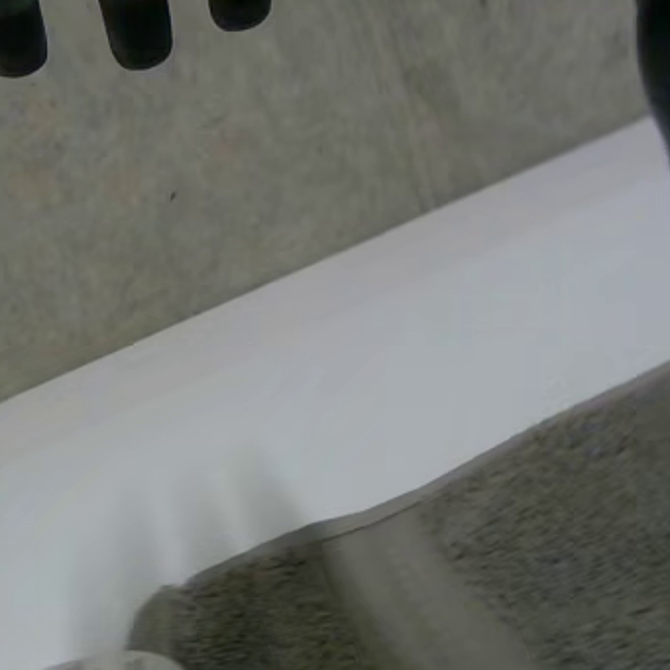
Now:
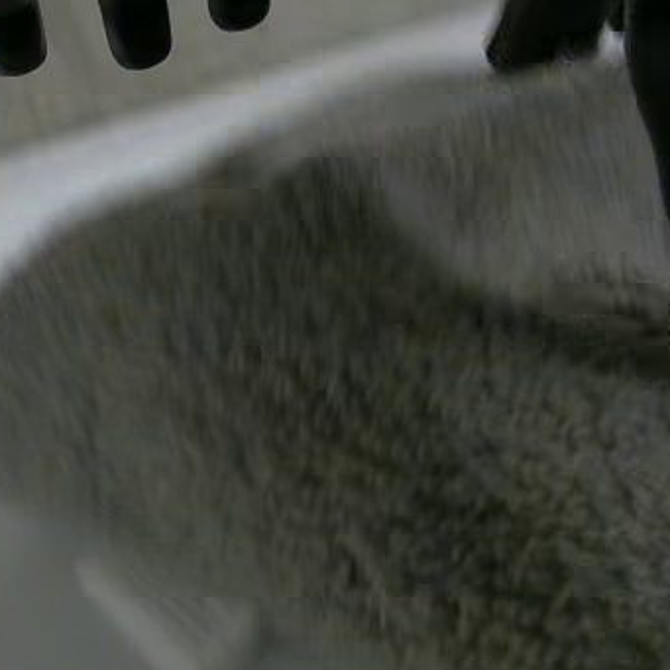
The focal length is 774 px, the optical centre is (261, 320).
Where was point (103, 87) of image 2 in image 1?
[478, 155]
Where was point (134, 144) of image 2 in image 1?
[527, 208]
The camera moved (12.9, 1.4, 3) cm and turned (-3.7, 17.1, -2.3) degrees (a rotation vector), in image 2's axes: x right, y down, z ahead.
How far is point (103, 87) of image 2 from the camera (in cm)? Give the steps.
In image 1: (478, 155)
Lens distortion: small
Corrected for the turn = (478, 155) rotated by (3.7, -17.1, 2.3) degrees = (250, 113)
Shift in x = 250 - 103 = 147 px
Pixels from centre = 250 - 261 = -11 px
Depth = (focal length * move right - pixels from centre * move ahead) / shift = (774 * 12.9 - (-11) * 3) / 147 = (9984.6 - (-33)) / 147 = 10017.6 / 147 = 68.1 cm
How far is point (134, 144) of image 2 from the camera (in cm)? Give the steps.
In image 1: (527, 208)
Lens distortion: small
Corrected for the turn = (527, 208) rotated by (3.7, -17.1, 2.3) degrees = (293, 170)
Shift in x = 293 - 134 = 159 px
Pixels from centre = 293 - 261 = 32 px
Depth = (focal length * move right - pixels from centre * move ahead) / shift = (774 * 12.9 - 32 * 3) / 159 = (9984.6 - 96) / 159 = 9888.6 / 159 = 62.2 cm
